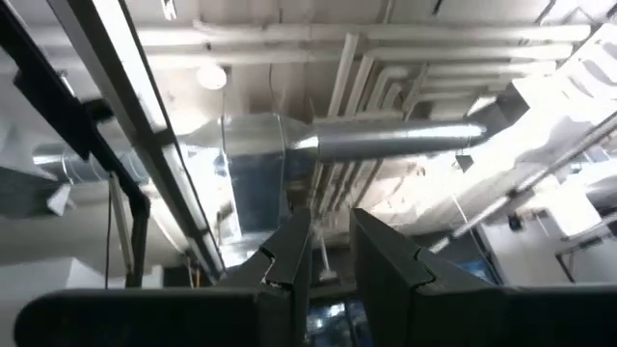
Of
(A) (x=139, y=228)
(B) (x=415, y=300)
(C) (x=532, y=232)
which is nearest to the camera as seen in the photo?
(B) (x=415, y=300)

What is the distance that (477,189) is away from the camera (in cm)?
379.9

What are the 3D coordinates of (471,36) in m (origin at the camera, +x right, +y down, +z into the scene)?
(1.071, -0.873, 2.021)

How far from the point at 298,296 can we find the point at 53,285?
13.960ft

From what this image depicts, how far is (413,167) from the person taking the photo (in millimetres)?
3257

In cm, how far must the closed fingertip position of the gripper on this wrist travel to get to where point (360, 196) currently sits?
352.9

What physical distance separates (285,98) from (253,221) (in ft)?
4.15

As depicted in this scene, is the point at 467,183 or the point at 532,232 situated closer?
the point at 467,183

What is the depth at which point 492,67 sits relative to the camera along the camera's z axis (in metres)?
2.25

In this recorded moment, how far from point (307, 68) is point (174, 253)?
3.11m

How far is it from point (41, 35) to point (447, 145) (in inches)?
98.44

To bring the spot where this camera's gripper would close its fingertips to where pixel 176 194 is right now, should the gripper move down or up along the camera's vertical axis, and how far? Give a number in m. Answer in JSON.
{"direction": "down", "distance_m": 0.113}

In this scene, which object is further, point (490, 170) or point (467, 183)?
point (467, 183)

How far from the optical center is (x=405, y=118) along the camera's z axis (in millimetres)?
2532

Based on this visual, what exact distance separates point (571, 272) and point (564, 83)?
2659mm

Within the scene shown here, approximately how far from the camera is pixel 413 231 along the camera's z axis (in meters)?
4.79

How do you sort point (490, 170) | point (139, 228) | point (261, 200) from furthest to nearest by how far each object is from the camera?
point (490, 170) > point (261, 200) > point (139, 228)

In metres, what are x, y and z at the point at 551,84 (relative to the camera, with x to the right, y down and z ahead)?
(1.908, -0.672, 2.419)

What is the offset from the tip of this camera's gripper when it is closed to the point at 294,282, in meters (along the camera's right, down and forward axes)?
(-0.013, 0.003, -0.048)

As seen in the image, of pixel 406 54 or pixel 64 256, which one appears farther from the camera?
pixel 64 256

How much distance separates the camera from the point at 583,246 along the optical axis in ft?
12.62

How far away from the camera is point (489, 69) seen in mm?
2269

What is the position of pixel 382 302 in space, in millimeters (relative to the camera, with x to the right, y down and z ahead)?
(19, 33, 78)

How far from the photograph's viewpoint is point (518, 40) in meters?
2.14

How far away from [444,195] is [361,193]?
1.15 m

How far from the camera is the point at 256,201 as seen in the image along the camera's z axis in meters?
2.61

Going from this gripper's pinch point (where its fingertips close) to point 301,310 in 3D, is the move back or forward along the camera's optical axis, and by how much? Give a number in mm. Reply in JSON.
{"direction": "back", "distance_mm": 36}
